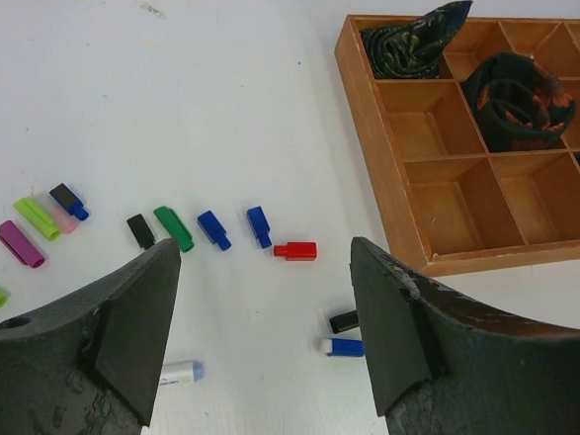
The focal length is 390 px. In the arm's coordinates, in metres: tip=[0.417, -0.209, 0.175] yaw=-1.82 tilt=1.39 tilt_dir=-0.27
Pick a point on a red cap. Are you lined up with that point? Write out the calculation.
Red cap: at (295, 251)
Where the gripper would land if lowered vertically: (239, 325)
Offset right in the picture ~ 0.042 m
Offset up in the picture ~ 0.055 m
Picture right, in the arm's axes = (cos(yaw), sin(yaw)) = (cos(-1.82), sin(-1.82)) = (-0.247, -0.969)
Picture up, in the arm's axes = (-sin(yaw), cos(yaw)) = (0.969, -0.247)
Move = offset right * picture right + offset up * picture up = 0.042 * (-0.247, -0.969) + 0.055 * (0.969, -0.247) = (0.043, -0.054) m
Target = tip + move = (0.417, -0.209) + (0.043, -0.054) = (0.460, -0.263) m
Distance to move = sqrt(0.043**2 + (-0.054)**2) = 0.069 m
Lined up (within 0.02 m)? 0.069 >= 0.02, so no
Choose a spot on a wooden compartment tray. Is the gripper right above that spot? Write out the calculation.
Wooden compartment tray: at (464, 208)
Where the gripper would land if lowered vertically: (239, 325)
Offset right in the picture ~ 0.204 m
Offset up in the picture ~ 0.107 m
Picture right, in the arm's axes = (cos(yaw), sin(yaw)) = (cos(-1.82), sin(-1.82)) = (-0.247, -0.969)
Picture up, in the arm's axes = (-sin(yaw), cos(yaw)) = (0.969, -0.247)
Move = offset right * picture right + offset up * picture up = 0.204 * (-0.247, -0.969) + 0.107 * (0.969, -0.247) = (0.053, -0.224) m
Target = tip + move = (0.417, -0.209) + (0.053, -0.224) = (0.470, -0.433) m
Distance to move = sqrt(0.053**2 + (-0.224)**2) = 0.230 m
Lined up (within 0.02 m)? 0.230 >= 0.02, so no
